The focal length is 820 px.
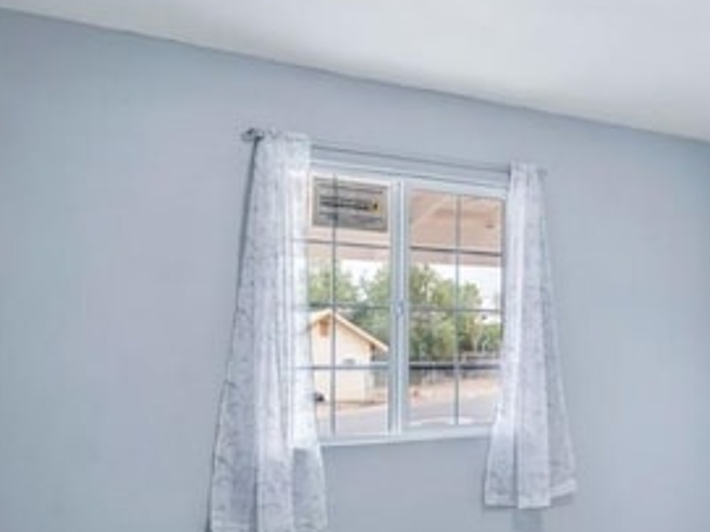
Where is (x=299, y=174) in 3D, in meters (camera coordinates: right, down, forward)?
(-0.20, -0.36, 3.48)

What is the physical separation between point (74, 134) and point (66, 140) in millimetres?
33

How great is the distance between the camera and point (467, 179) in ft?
12.6

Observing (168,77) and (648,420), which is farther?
(648,420)

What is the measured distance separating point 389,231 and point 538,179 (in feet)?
2.59

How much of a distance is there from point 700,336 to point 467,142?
5.78 ft

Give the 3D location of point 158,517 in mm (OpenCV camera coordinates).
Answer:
(-715, 950, 3163)

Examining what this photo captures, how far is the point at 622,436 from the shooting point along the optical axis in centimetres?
404

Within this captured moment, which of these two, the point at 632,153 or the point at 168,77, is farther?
the point at 632,153

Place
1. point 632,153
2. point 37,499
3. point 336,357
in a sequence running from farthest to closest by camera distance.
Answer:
point 632,153, point 336,357, point 37,499

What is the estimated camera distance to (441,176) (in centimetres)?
379

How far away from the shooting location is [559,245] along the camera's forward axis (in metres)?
3.99

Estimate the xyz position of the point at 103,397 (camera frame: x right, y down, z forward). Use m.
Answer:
(-0.88, 0.49, 3.14)

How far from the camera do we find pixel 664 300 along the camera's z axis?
422 cm

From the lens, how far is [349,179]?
3675 millimetres

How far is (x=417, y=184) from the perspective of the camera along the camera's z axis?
377cm

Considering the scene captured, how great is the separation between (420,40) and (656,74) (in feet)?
3.43

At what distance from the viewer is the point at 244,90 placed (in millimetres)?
3479

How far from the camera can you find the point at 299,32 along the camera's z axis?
10.5ft

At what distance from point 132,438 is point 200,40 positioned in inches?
59.8

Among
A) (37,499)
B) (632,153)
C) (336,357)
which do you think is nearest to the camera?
(37,499)

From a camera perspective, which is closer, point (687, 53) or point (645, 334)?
point (687, 53)

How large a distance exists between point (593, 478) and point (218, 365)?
196 centimetres
